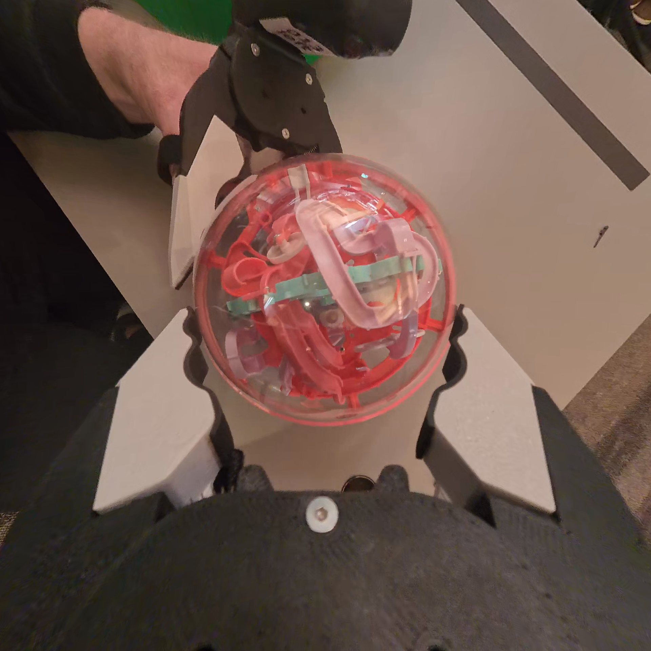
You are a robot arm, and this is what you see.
Question: From the camera's point of view, is the surface at (430, 340) more than 7cm away? (Y/N)
Answer: Y

Question: Report the depth value at the surface at (297, 353).
Answer: That's 12.2cm.

Question: Please estimate how far the surface at (164, 398) lies from the surface at (283, 22).
Answer: roughly 19.2cm

Question: Next: the surface at (206, 309) or the surface at (164, 398), which is closer to the camera?
Answer: The surface at (164, 398), it seems.

Question: please estimate depth for the surface at (283, 22)
Answer: Its depth is about 14.3cm.

Question: How much distance separates the camera from the surface at (175, 541)?
Answer: It's 4.6cm away.

